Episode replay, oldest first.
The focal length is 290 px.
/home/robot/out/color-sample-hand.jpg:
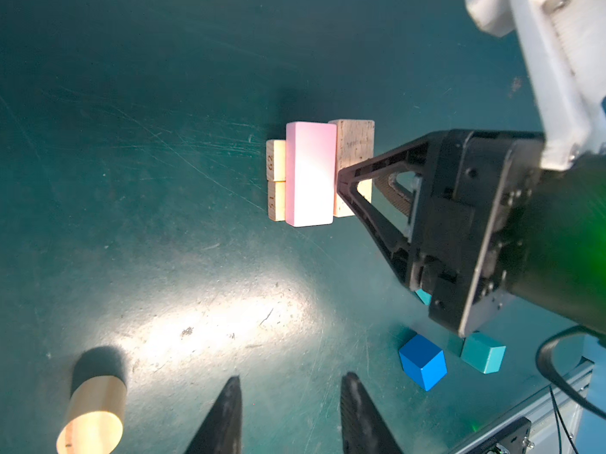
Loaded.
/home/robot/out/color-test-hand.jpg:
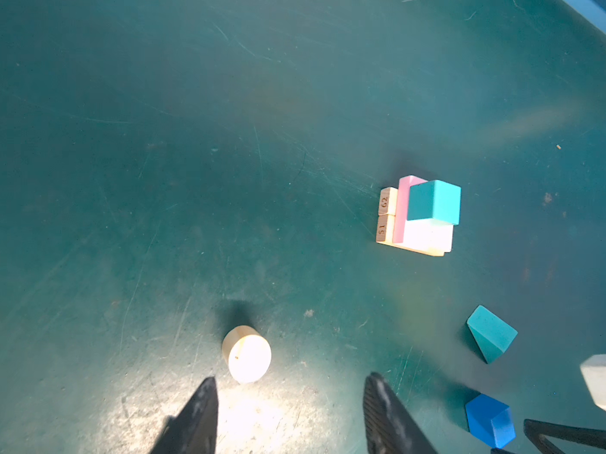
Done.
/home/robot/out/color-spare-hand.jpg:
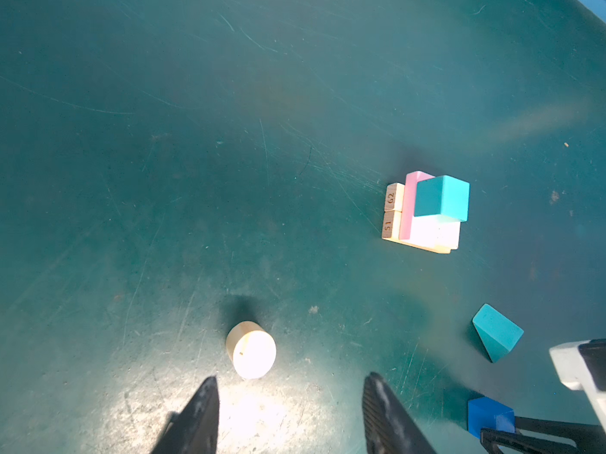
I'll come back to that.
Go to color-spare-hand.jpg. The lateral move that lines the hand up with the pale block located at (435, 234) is 135 mm to the right.
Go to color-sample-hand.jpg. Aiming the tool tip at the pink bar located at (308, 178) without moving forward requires 13 mm to the right and 26 mm up.
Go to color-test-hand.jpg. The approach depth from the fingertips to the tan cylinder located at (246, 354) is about 77 mm.
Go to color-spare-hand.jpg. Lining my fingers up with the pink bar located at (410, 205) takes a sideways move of 109 mm to the right.
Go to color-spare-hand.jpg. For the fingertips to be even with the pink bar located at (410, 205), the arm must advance 174 mm.
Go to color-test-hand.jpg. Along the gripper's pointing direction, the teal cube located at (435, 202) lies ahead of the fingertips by 152 mm.
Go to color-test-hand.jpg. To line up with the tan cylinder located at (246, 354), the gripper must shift left.
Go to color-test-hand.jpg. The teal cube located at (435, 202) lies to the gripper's right.
